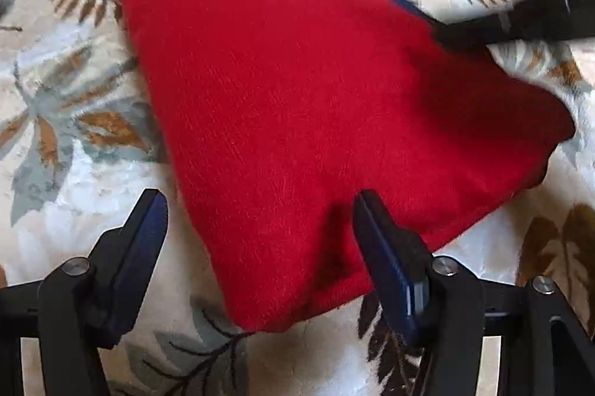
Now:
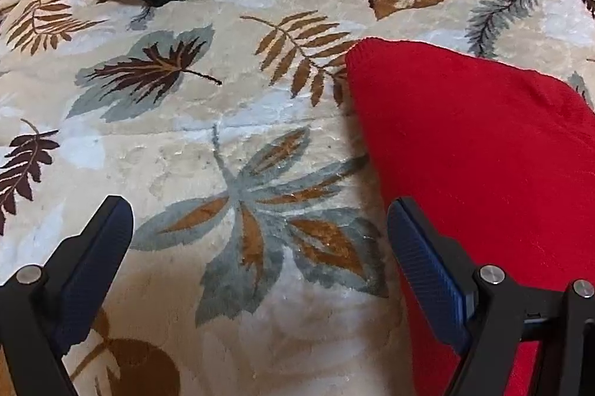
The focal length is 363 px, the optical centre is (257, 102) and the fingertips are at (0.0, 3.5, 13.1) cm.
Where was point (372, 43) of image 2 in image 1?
out of view
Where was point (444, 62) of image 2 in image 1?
out of view
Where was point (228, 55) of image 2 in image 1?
[28, 6]
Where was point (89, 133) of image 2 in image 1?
out of view
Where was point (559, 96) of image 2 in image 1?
out of view
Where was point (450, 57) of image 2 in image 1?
out of view
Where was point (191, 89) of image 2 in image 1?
out of view
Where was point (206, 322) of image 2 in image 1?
[19, 220]
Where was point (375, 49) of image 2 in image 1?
out of view
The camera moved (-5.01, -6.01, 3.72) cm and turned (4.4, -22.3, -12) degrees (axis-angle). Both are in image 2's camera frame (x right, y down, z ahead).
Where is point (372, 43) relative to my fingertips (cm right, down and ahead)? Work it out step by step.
Same point in image 1: out of view, so can't triangulate
Depth ≈ 27.4 cm
Right of the camera ≈ 9.1 cm
Down from the camera ≈ -4.7 cm
From the fingertips = (right, down, depth) − fingertips = (9.1, -4.7, 27.4) − (0.0, 3.5, 13.1) = (9.1, -8.2, 14.3) cm
Would closing now pinch that exact spot? no
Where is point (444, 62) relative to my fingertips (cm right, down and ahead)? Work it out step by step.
Same point in image 1: out of view, so can't triangulate
Depth ≈ 23.5 cm
Right of the camera ≈ 13.4 cm
Down from the camera ≈ -2.9 cm
From the fingertips = (right, down, depth) − fingertips = (13.4, -2.9, 23.5) − (0.0, 3.5, 13.1) = (13.4, -6.4, 10.4) cm
Would closing now pinch that exact spot? no
